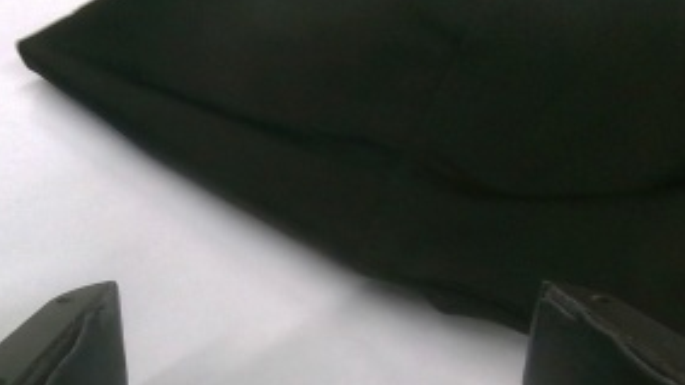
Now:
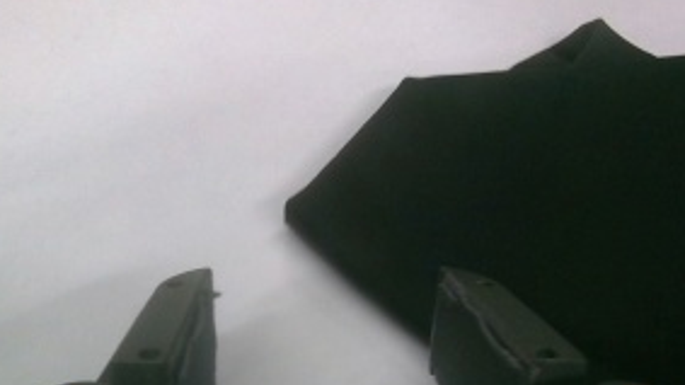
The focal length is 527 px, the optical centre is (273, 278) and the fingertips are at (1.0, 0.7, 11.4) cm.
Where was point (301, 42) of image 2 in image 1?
out of view
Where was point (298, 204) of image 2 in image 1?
[43, 50]
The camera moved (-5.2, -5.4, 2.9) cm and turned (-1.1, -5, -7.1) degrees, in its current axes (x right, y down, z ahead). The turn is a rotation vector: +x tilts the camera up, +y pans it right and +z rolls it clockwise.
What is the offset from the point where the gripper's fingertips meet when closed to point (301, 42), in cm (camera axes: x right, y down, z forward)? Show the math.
Same point in image 1: out of view, so can't triangulate
Depth ≈ 17.4 cm
Right of the camera = (x - centre x) · depth / focal length = (301 - 273) · 17.4 / 527 = 0.9 cm
Down from the camera = (y - centre y) · depth / focal length = (42 - 278) · 17.4 / 527 = -7.8 cm
Offset = (right, down, depth) - fingertips = (0.9, -7.8, 17.4) - (1.0, 0.7, 11.4) = (-0.1, -8.5, 6.0) cm
Between the fingers? no
